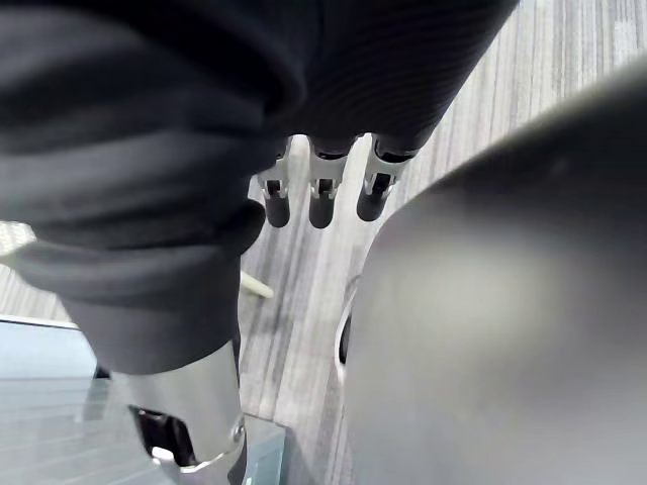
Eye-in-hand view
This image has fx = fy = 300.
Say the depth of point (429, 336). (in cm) It's roughly 7.2 cm from the lens.
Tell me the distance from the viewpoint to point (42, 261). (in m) Around 0.046 m.
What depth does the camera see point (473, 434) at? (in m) Close to 0.064 m.
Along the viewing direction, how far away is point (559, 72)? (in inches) Close to 22.5 in.
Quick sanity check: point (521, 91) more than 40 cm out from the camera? Yes.
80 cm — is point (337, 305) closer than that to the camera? Yes.
